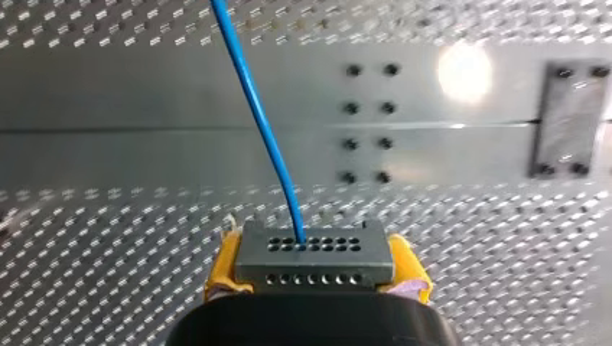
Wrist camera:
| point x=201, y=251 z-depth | 40.1cm |
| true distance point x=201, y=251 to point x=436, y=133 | 23.5cm |
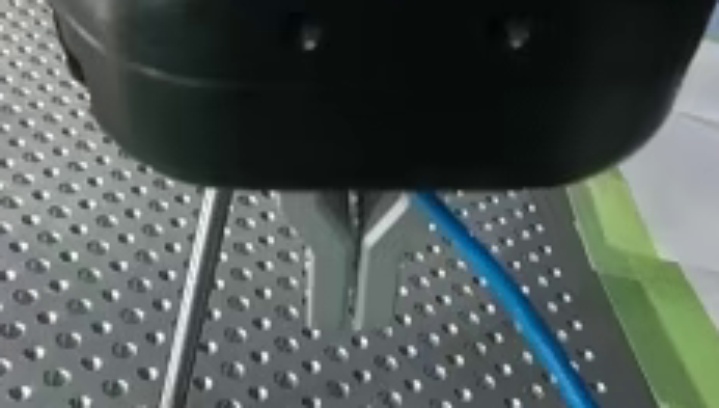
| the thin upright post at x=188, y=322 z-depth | 27.4cm |
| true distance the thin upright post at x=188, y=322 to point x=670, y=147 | 46.5cm |
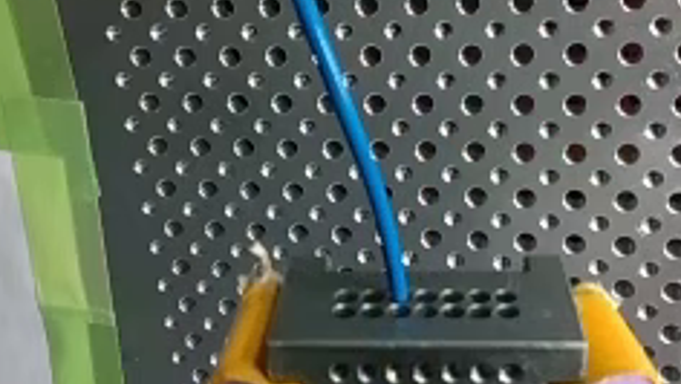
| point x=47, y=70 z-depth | 39.0cm |
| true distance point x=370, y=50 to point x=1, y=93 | 17.2cm |
